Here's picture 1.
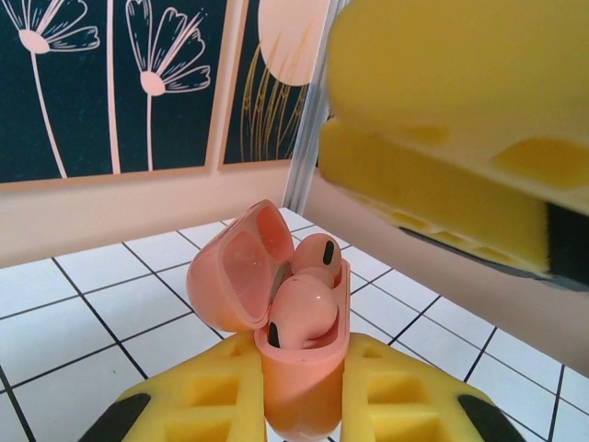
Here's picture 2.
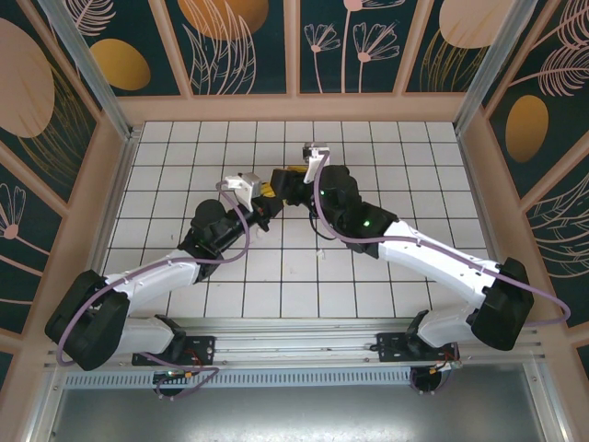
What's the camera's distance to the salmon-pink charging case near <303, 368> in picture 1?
The salmon-pink charging case near <303, 368> in picture 1 appears at a camera distance of 7.3 cm.
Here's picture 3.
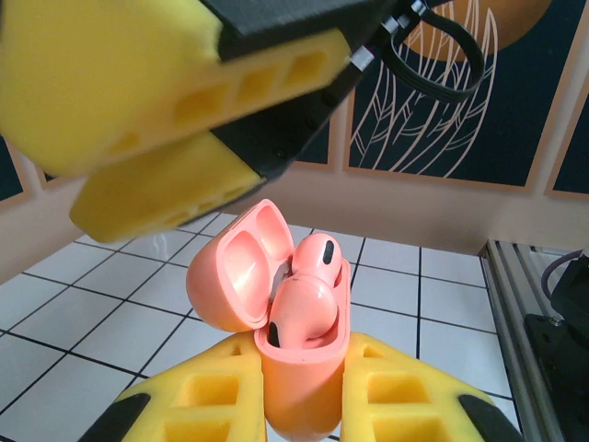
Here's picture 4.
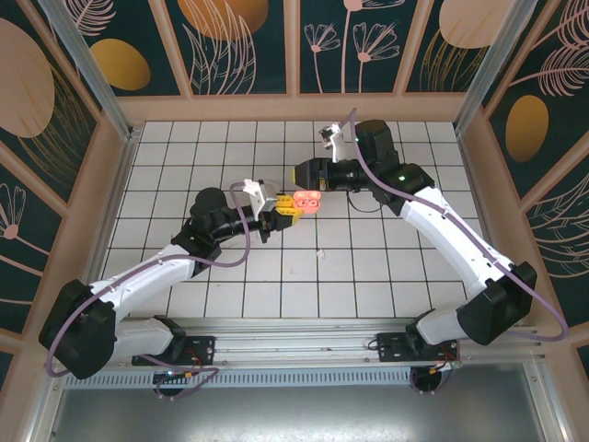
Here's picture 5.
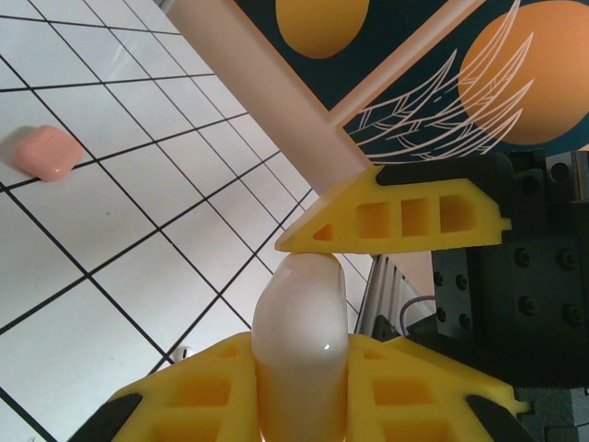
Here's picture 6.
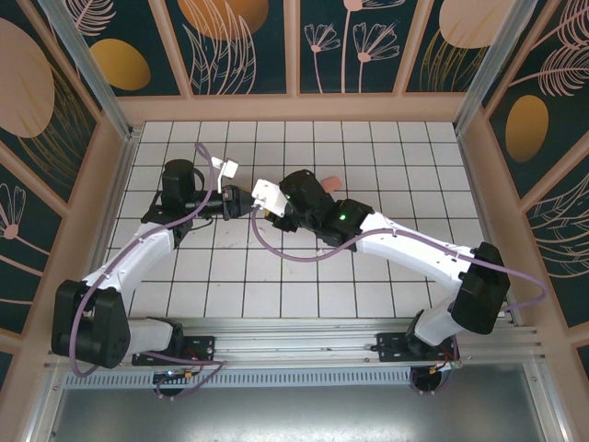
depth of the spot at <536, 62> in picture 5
The z-distance from the camera to the spot at <536, 62> in picture 5 is 61.2 cm.
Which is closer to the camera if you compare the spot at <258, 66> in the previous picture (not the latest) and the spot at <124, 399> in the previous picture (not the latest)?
Between the spot at <258, 66> in the previous picture (not the latest) and the spot at <124, 399> in the previous picture (not the latest), the one that comes first in depth is the spot at <124, 399> in the previous picture (not the latest).
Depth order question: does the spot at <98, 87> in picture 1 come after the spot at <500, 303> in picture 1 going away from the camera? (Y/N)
N
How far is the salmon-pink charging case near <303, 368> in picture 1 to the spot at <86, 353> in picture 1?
The real-world distance between the salmon-pink charging case near <303, 368> in picture 1 and the spot at <86, 353> in picture 1 is approximately 39.3 cm.
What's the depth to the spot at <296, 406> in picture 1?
Relative to the camera, the spot at <296, 406> in picture 1 sits at a depth of 7.6 cm.
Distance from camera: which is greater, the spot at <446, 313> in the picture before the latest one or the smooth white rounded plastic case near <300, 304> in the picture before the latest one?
Between the spot at <446, 313> in the picture before the latest one and the smooth white rounded plastic case near <300, 304> in the picture before the latest one, the more distant from the lens is the spot at <446, 313> in the picture before the latest one.
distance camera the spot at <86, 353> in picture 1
In camera coordinates, the spot at <86, 353> in picture 1 has a depth of 38.0 cm.
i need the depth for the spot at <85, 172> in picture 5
The camera is separated from the spot at <85, 172> in picture 5 by 37.6 cm.
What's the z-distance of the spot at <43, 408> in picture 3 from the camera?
The range from the camera to the spot at <43, 408> in picture 3 is 36.9 cm.
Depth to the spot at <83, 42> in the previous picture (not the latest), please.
The spot at <83, 42> in the previous picture (not the latest) is at a depth of 48.9 cm.
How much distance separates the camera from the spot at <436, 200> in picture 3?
The spot at <436, 200> in picture 3 is at a depth of 68.2 cm.
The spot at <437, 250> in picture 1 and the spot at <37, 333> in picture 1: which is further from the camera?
In terms of distance to the camera, between the spot at <437, 250> in picture 1 and the spot at <37, 333> in picture 1 the larger belongs to the spot at <437, 250> in picture 1.
